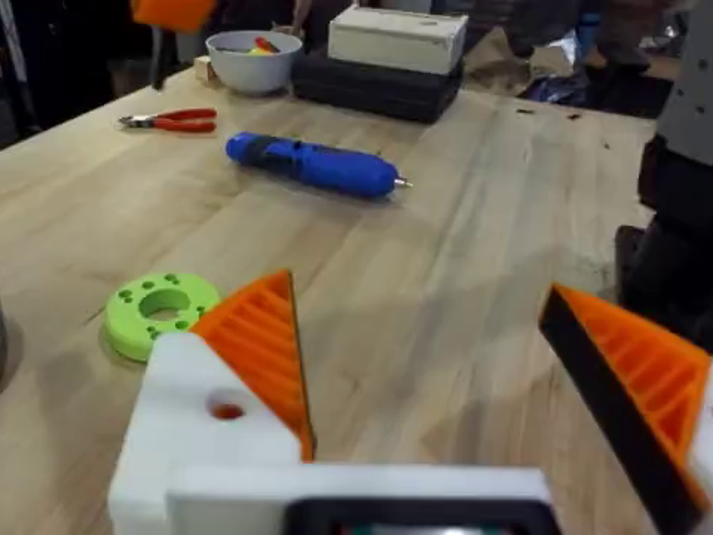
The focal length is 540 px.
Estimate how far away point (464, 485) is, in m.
0.102
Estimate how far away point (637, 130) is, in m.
0.798
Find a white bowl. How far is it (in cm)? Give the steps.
Pixel: (256, 75)
Edge pixels: (211, 63), (291, 63)
Size in the image = 291 - 211 = 80 px
True size ≈ 12.4 cm
Depth = focal length · true size / size in the image = 540 · 12.4 / 80 = 83.7 cm
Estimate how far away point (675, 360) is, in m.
0.169
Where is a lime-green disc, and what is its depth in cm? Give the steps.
Pixel: (159, 303)
Edge pixels: (110, 342), (195, 276)
Size in the image = √((195 - 110)² + (342 - 276)²) = 108 px
True size ≈ 8.5 cm
Depth = focal length · true size / size in the image = 540 · 8.5 / 108 = 42.5 cm
